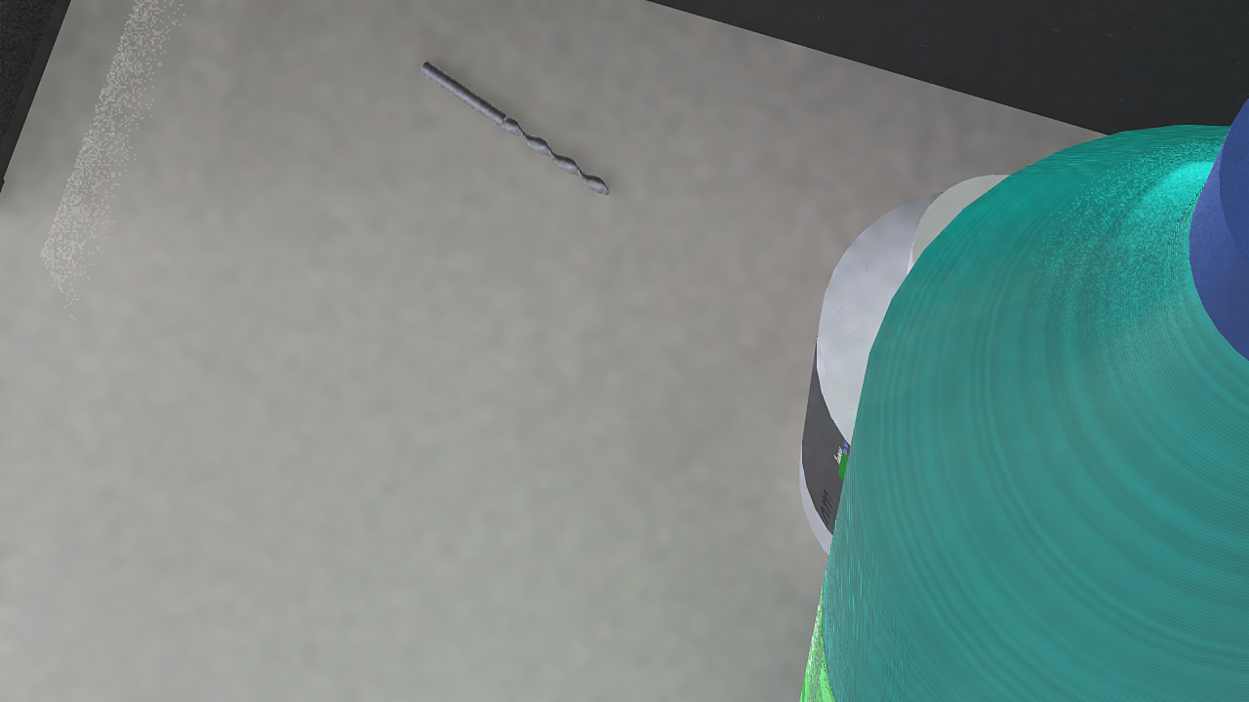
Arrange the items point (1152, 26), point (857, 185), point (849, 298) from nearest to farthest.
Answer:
point (849, 298) → point (1152, 26) → point (857, 185)

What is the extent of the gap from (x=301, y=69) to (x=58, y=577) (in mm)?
126

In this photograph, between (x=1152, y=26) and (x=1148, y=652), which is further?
(x=1152, y=26)

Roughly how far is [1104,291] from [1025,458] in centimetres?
2.2

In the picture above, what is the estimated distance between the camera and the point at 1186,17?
0.542 metres

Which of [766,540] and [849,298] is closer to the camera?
[849,298]

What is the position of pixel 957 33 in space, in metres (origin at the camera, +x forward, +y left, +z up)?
(0.579, -0.071, 0.067)

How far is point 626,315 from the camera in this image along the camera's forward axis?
1.922 ft

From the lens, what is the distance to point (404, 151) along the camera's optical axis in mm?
600

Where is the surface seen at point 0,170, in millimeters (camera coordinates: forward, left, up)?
(596, 136, 40)

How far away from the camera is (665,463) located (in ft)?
1.883

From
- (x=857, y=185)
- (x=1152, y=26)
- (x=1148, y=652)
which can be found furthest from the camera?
(x=857, y=185)

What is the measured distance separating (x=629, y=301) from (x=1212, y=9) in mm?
137

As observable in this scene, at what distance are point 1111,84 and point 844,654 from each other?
0.237 metres

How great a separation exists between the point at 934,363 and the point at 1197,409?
4.6 centimetres

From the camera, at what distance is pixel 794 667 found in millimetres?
558

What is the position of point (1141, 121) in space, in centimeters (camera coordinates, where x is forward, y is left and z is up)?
(58.8, -11.1, 5.0)

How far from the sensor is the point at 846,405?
488 millimetres

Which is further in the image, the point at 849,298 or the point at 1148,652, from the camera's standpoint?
the point at 849,298

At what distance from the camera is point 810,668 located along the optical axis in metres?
0.436

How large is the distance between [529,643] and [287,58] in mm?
145

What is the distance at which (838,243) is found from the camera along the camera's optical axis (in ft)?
1.939

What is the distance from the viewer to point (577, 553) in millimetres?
567
